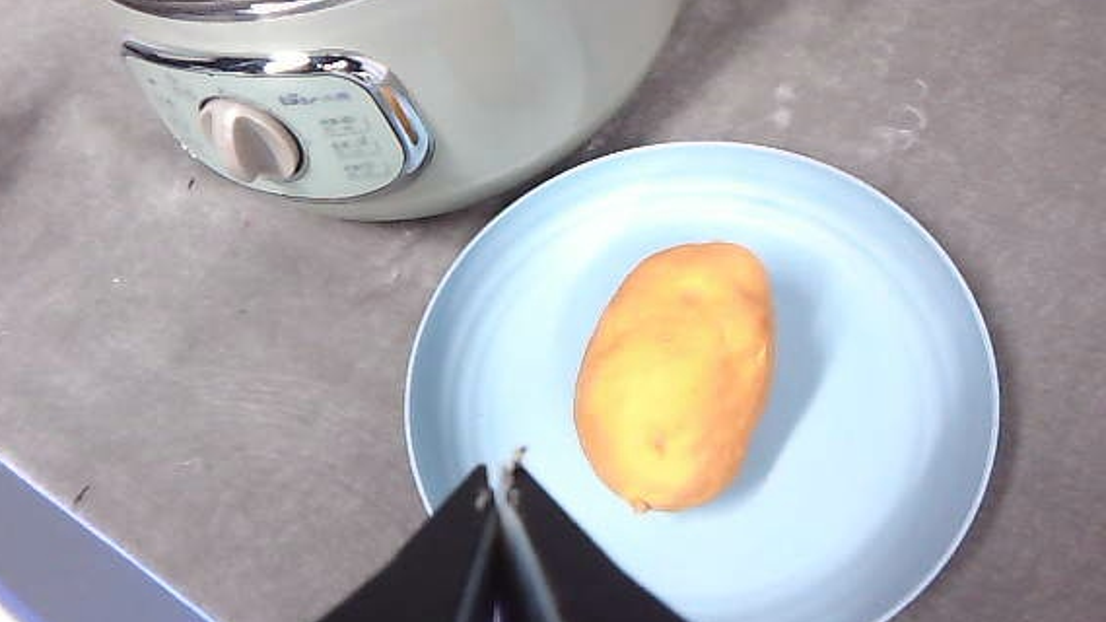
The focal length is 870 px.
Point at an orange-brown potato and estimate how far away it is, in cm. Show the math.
Location: (677, 372)
Endpoints: (657, 510), (691, 244)
Apparent size = √((691 − 657)² + (510 − 244)²) = 268 px
Real size ≈ 8.8 cm
Depth = focal length × real size / apparent size = 870 × 8.8 / 268 = 28.6 cm
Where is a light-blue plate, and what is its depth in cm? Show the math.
Location: (893, 496)
Endpoints: (458, 259), (980, 503)
Apparent size = √((980 − 458)² + (503 − 259)²) = 576 px
Real size ≈ 20.0 cm
Depth = focal length × real size / apparent size = 870 × 20.0 / 576 = 30.2 cm
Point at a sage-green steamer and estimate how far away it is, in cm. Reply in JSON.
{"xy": [504, 70], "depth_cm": 31.4}
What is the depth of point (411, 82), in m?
0.306
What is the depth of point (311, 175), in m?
0.340
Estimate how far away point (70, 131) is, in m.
0.488
